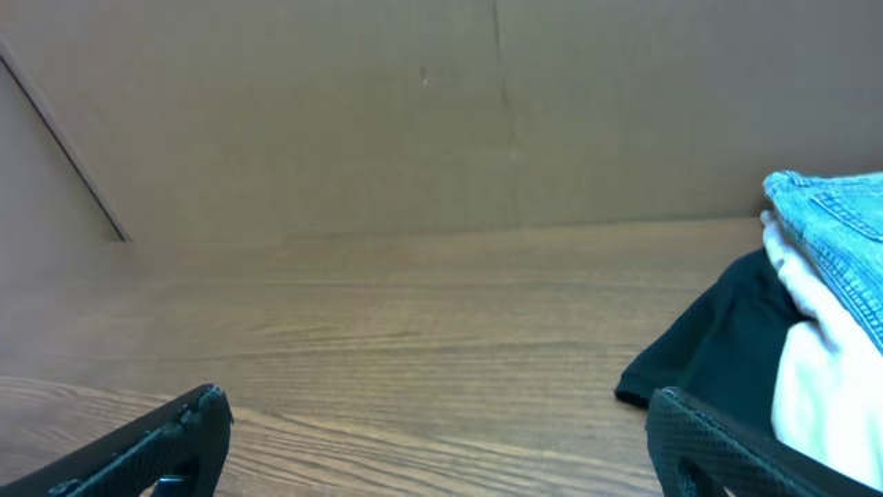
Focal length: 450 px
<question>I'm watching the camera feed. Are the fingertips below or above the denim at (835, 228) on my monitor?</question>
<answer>below</answer>
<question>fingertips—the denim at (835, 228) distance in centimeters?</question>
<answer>40.7 cm</answer>
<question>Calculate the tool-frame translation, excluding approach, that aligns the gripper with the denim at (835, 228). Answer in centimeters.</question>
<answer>right 31.2 cm / down 6.1 cm</answer>
